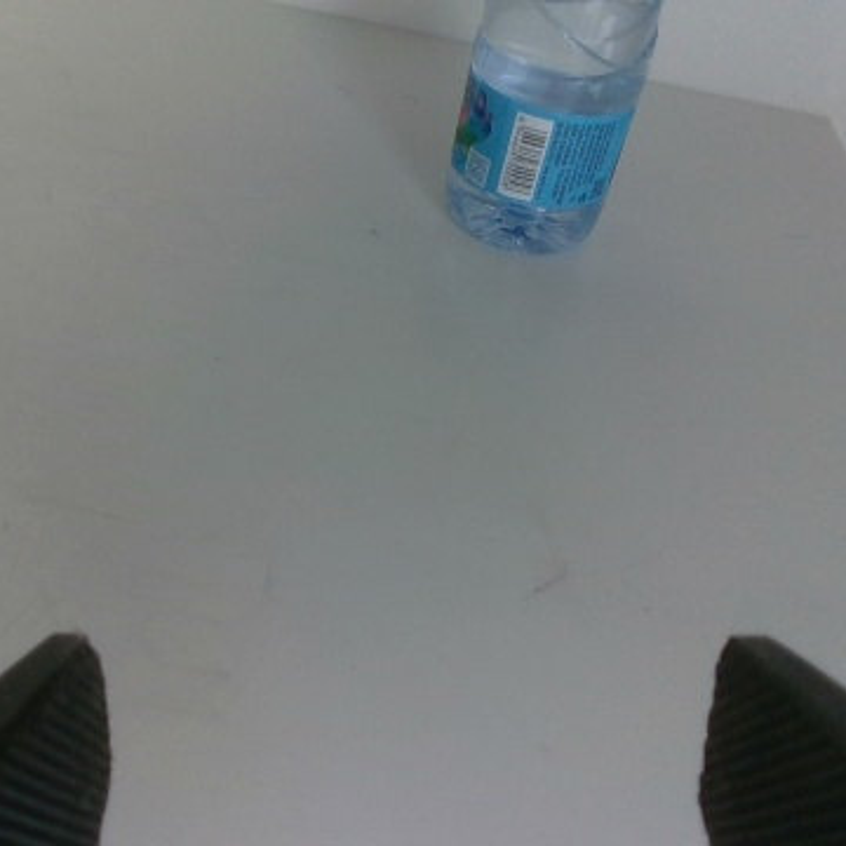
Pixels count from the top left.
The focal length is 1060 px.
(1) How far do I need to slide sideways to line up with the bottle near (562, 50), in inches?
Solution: 2.6 inches right.
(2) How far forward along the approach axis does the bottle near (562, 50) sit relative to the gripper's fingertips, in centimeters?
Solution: About 29.8 centimeters.
